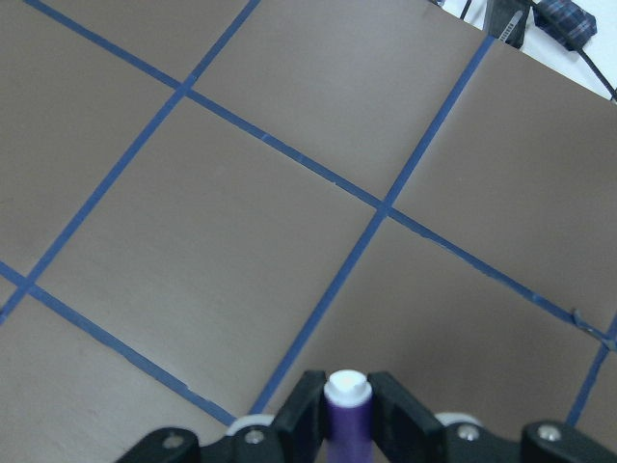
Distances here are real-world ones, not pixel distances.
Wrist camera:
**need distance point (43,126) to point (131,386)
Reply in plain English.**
Just about 26.9 cm.

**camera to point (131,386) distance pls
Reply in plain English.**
Point (131,386) sits about 38.8 cm away.

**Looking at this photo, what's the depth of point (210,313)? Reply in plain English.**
Estimated at 40.7 cm.

